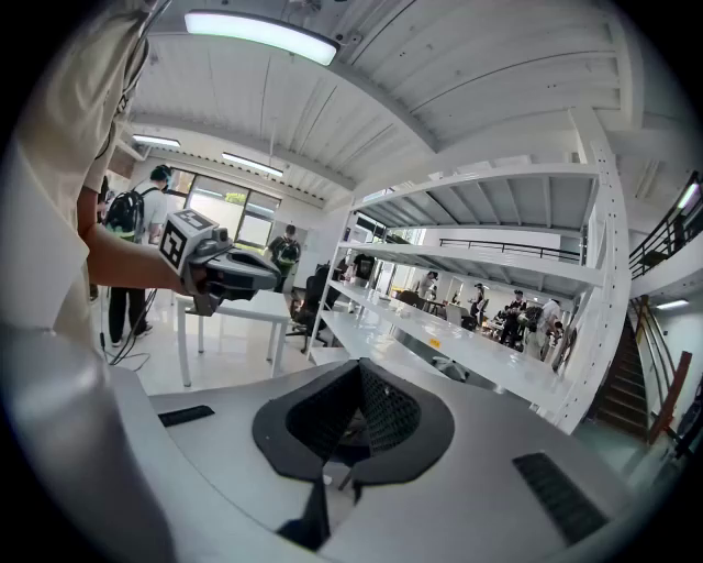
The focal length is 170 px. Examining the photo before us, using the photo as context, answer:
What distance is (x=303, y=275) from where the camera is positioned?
182.97 inches

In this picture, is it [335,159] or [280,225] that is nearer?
[335,159]

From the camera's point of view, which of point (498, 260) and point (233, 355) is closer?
point (498, 260)

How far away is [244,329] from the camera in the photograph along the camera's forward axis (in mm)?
2061

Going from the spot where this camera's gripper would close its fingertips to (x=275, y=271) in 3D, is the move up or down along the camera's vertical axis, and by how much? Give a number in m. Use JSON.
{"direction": "up", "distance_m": 0.069}

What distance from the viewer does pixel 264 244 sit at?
14.925ft

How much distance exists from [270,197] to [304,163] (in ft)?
7.878

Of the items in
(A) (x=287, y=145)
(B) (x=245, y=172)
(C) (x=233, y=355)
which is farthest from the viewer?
(B) (x=245, y=172)

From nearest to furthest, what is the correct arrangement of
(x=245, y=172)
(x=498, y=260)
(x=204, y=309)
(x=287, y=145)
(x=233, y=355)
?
1. (x=204, y=309)
2. (x=498, y=260)
3. (x=233, y=355)
4. (x=287, y=145)
5. (x=245, y=172)

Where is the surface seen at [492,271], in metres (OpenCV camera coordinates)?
(0.791, -0.066, 0.823)

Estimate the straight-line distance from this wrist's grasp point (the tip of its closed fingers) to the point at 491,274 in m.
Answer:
1.181

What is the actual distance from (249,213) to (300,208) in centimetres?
150.7

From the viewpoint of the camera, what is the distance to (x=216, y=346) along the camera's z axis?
1.501 m

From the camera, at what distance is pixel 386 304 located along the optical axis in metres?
1.200

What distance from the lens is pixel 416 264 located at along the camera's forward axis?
1.588 m

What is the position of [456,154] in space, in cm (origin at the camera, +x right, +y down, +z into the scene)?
(99.0, -129.0, 128.7)

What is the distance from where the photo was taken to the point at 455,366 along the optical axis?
1.851 metres

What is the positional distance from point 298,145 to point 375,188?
1.492m

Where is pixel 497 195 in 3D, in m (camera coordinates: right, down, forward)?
(0.795, -0.499, 0.722)

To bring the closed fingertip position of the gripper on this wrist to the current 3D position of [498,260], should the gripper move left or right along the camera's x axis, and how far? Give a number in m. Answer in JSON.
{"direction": "right", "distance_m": 0.555}

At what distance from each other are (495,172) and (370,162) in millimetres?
2270

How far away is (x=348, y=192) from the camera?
128.75 inches

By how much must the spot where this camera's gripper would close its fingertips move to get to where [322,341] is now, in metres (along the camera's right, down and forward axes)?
(-0.523, 0.823, 2.247)

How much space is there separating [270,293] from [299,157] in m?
2.508

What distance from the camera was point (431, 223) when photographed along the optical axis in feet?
4.977

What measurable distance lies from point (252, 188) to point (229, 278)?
540.8 cm

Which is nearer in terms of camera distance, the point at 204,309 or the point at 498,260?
the point at 204,309
